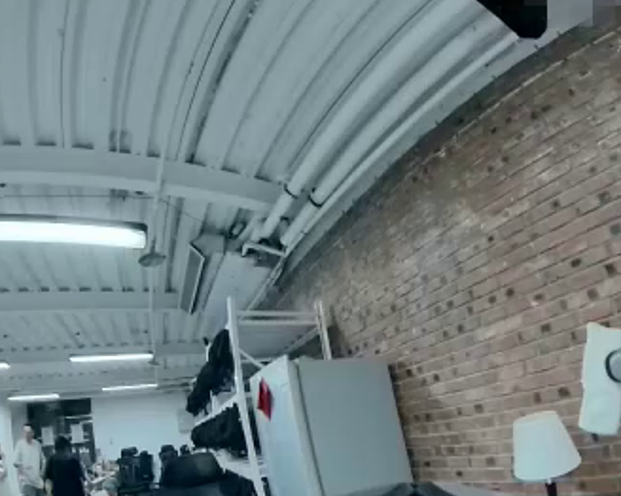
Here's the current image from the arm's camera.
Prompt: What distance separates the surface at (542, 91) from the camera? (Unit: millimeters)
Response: 917 mm

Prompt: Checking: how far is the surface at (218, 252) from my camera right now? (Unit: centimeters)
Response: 240.9 cm

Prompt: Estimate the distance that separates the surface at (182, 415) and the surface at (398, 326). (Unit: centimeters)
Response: 495.1 cm

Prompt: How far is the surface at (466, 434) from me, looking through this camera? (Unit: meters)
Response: 0.865 m

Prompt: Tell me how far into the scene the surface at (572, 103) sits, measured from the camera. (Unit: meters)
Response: 0.797 m

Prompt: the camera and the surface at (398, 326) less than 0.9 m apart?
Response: no

